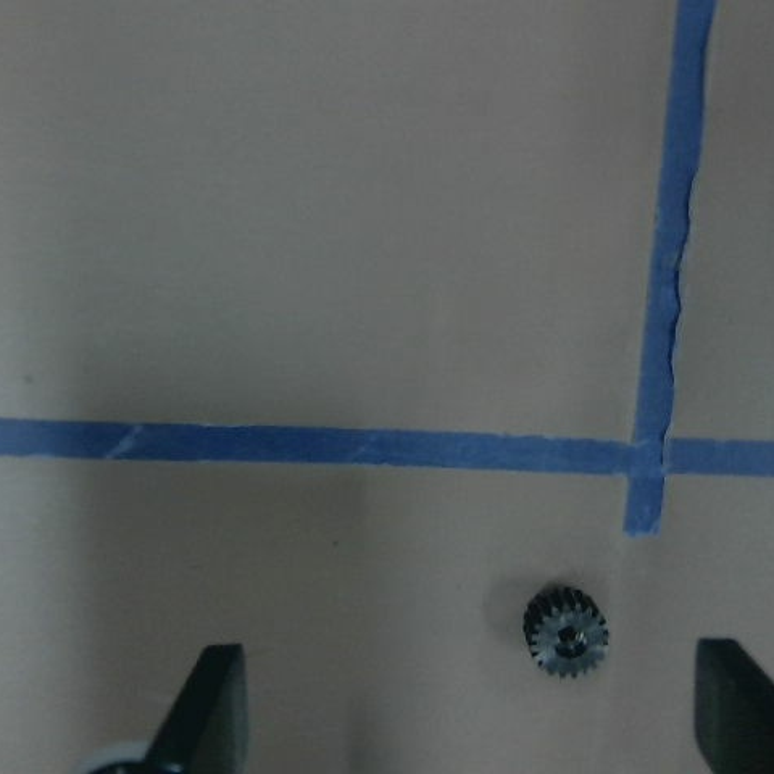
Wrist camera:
### Lateral shift needed to align the end effector with the bearing gear seen at x=566, y=628?
(a) left 3 centimeters
(b) right 3 centimeters
(b)

### how far in front of the tool tip is the bearing gear seen at x=566, y=628, along the approach
(a) 18 centimeters
(b) 7 centimeters
(c) 11 centimeters
(d) 4 centimeters
(d)

